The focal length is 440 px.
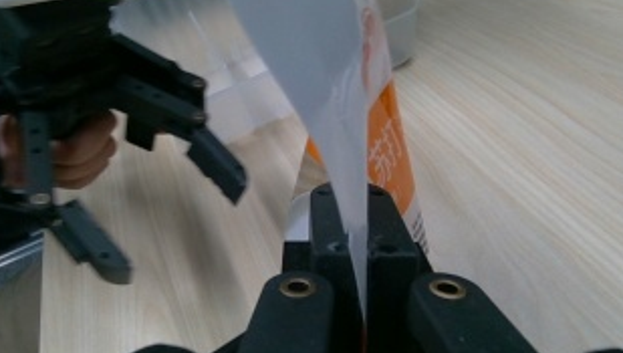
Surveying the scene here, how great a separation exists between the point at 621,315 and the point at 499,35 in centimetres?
26.4

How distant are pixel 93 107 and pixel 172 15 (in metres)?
0.21

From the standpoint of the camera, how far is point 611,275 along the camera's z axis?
217 mm

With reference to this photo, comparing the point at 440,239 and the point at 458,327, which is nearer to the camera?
the point at 458,327

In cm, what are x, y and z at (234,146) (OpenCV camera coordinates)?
(-6.2, -2.4, 35.5)

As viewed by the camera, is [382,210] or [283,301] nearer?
[283,301]

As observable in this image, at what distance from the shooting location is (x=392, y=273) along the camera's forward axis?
2.94 inches

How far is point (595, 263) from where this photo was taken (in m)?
0.22

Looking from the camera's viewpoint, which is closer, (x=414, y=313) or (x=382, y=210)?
(x=414, y=313)

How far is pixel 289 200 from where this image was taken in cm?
29.9

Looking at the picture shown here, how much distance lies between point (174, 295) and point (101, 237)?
9.6 centimetres

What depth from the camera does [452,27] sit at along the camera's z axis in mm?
415

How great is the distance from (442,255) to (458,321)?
0.19 metres

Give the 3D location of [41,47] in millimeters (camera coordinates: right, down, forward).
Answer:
(-119, -57, 190)

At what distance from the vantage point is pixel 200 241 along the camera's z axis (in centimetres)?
28.9

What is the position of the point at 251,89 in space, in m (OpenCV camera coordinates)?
(-0.045, -0.064, 0.325)

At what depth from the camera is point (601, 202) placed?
0.25 metres

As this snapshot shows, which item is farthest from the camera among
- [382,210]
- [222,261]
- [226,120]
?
[226,120]

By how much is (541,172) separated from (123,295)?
0.887 ft

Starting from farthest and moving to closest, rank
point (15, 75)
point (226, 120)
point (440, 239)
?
point (226, 120) > point (440, 239) > point (15, 75)

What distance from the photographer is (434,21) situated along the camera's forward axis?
1.410ft

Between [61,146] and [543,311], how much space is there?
261 millimetres

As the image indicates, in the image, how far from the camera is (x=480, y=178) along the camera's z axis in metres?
0.28
